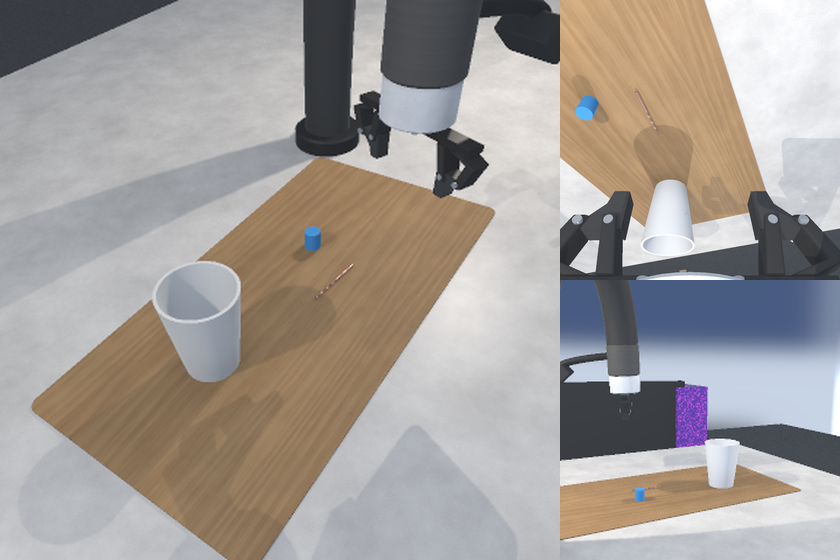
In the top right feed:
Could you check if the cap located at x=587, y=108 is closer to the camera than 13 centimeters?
no
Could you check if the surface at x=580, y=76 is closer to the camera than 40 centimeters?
yes
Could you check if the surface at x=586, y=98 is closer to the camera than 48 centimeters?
yes
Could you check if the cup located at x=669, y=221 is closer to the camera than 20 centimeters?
no
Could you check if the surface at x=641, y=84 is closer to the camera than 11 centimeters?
no
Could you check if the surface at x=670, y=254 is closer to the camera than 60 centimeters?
yes
